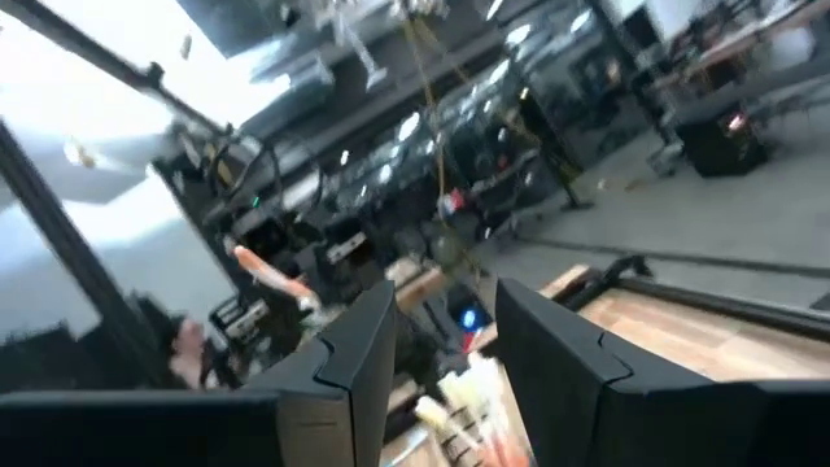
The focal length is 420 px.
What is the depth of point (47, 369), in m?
2.448
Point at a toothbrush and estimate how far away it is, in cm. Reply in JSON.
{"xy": [431, 410], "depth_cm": 36.5}
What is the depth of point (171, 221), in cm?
380.8
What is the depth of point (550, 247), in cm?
378.8
